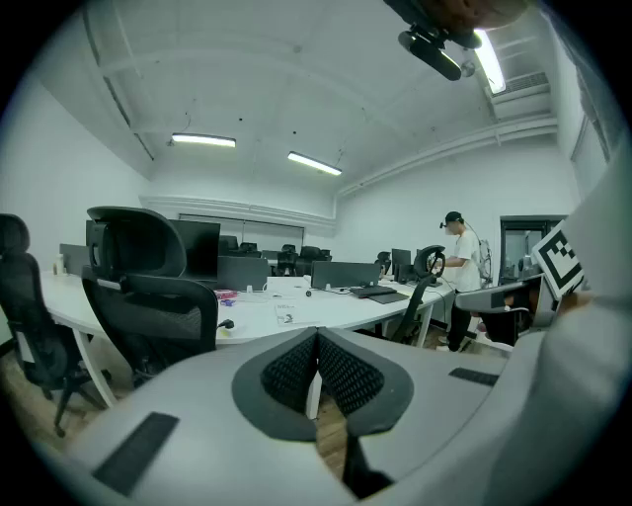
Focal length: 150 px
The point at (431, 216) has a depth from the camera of 2.2 meters.
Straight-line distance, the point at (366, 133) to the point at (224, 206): 3.5 meters.
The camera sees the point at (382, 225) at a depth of 3.1 meters.
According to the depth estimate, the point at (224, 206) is 3.2 meters from the camera.
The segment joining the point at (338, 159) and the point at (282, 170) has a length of 1.5 meters.
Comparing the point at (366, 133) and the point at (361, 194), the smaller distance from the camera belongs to the point at (366, 133).
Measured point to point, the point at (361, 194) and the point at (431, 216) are 2.0 meters apart.
